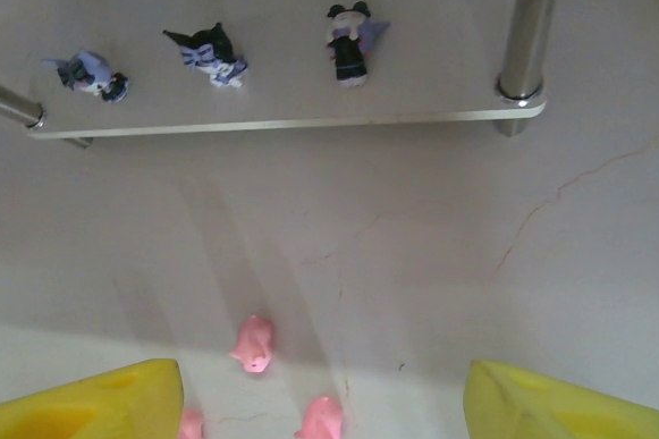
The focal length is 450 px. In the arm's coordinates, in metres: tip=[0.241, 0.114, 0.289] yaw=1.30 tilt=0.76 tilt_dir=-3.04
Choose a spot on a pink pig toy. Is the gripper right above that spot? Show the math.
Pink pig toy: at (321, 432)
Where the gripper would land: (434, 341)
Gap right in the picture ~ -0.085 m
Gap up in the picture ~ -0.068 m
Picture right, in the arm's axes = (cos(yaw), sin(yaw)) = (cos(1.30), sin(1.30)) = (0.267, 0.964)
Picture up, in the arm's axes = (-sin(yaw), cos(yaw)) = (-0.964, 0.267)
Move = gap right * picture right + gap up * picture up = -0.085 * (0.267, 0.964) + (-0.068) * (-0.964, 0.267) = (0.043, -0.100) m
Goal = tip + move = (0.241, 0.114) + (0.043, -0.100) = (0.284, 0.014) m
Distance to move = sqrt(0.043**2 + (-0.100)**2) = 0.109 m
Lined up (within 0.02 m)? 0.109 >= 0.02, so no
